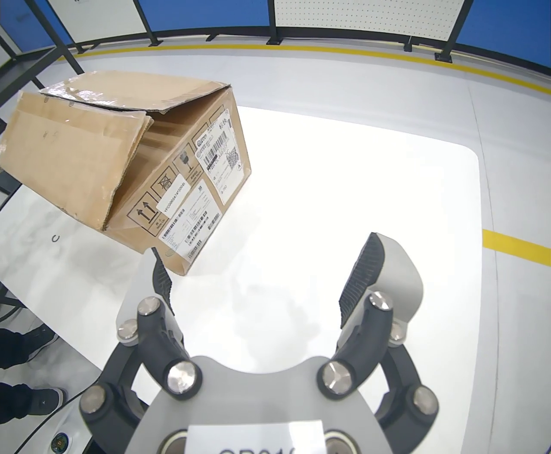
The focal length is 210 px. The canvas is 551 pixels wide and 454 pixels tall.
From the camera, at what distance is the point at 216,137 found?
0.898 ft

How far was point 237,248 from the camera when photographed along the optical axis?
1.123ft

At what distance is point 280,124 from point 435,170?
0.321 meters

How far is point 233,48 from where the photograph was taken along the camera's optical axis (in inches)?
79.44

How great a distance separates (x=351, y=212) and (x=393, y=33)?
2.247 m

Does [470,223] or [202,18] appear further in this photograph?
[202,18]

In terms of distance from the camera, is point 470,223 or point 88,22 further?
point 88,22

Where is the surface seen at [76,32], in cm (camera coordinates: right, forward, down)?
(-259.8, 237.6, -258.5)

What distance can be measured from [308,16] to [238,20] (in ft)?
2.323

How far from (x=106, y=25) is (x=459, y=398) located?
158.70 inches

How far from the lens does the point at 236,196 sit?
386 millimetres

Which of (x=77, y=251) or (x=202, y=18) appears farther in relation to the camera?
(x=202, y=18)

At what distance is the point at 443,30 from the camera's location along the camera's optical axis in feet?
4.842

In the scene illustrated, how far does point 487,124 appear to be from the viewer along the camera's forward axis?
1230 millimetres

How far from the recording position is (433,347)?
25.1 centimetres

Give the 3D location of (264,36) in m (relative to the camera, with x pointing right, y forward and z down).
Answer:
(-0.092, 2.018, -1.949)

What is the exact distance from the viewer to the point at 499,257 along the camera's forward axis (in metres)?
0.854

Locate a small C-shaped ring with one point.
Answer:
(54,237)
